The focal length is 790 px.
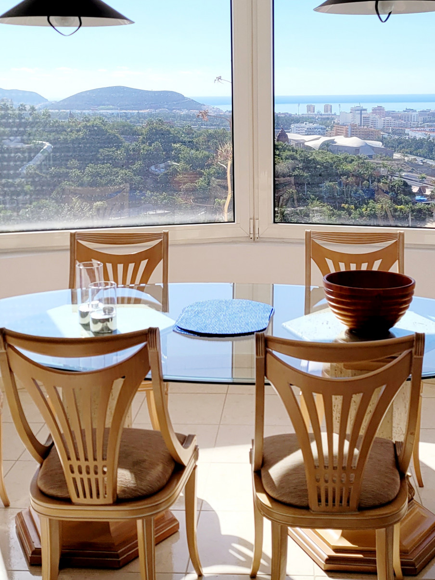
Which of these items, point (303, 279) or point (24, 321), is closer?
point (24, 321)

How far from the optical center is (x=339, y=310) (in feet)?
8.27

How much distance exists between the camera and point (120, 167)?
4470 mm

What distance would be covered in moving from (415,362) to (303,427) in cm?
33

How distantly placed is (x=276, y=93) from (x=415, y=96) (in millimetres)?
783

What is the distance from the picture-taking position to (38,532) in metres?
2.86

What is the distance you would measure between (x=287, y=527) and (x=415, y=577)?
0.58 metres

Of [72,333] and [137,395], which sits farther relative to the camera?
[137,395]

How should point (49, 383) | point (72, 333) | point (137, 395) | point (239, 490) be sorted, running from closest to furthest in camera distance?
point (49, 383) < point (72, 333) < point (239, 490) < point (137, 395)

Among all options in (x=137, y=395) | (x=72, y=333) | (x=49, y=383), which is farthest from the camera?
(x=137, y=395)

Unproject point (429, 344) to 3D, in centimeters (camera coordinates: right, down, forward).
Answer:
(66, 17, 246)

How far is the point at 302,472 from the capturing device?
90.2 inches

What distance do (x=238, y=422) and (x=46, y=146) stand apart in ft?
6.02

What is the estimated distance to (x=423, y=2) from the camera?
90.1 inches

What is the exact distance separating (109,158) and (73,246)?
1.02m

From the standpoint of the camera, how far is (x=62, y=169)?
4390 millimetres

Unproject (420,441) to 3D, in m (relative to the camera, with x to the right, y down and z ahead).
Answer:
(0.93, 0.68, 3.66)

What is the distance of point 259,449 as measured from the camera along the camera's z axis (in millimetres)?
2274

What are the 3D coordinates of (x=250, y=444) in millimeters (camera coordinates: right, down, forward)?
(153, 692, 3645)

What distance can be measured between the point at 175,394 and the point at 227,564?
1.65 m

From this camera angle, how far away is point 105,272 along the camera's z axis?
11.8 ft

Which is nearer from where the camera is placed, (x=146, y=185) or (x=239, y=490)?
(x=239, y=490)

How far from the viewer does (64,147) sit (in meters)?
4.37
